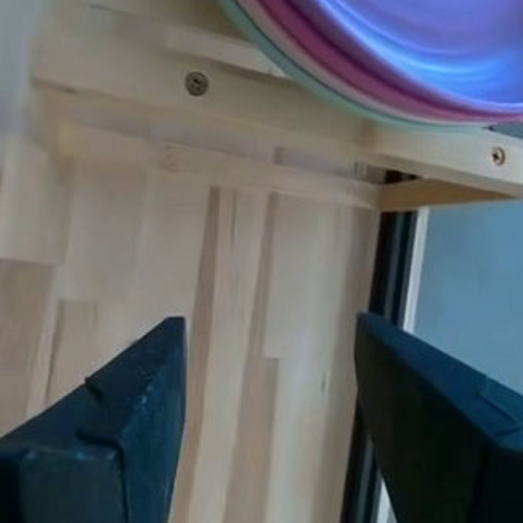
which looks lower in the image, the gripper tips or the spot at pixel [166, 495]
the spot at pixel [166, 495]
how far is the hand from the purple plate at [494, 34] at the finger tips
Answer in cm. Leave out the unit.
14.3
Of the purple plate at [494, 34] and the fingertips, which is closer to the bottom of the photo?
the fingertips
